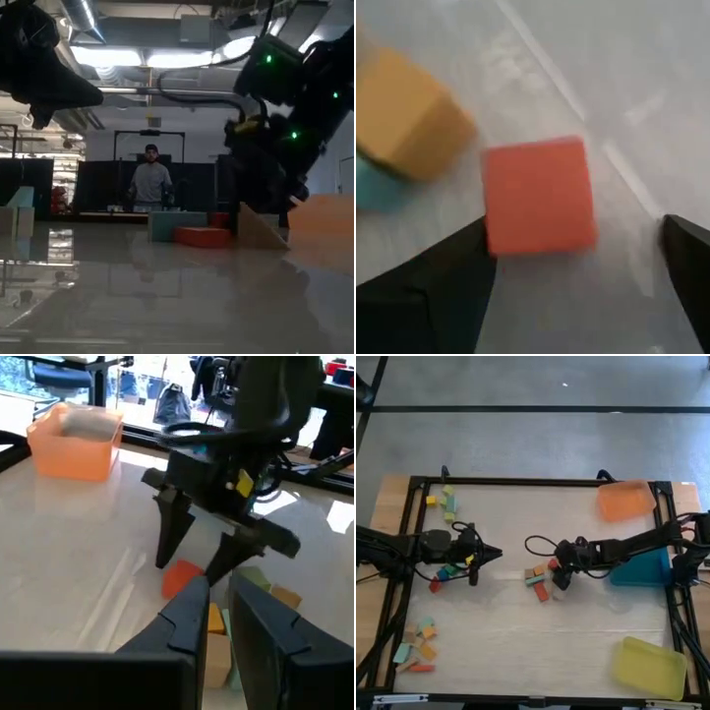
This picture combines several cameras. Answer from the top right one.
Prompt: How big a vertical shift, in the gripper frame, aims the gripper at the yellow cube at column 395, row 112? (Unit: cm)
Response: 4.0 up

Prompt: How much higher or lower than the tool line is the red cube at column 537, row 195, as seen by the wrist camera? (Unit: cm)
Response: 2.0 up

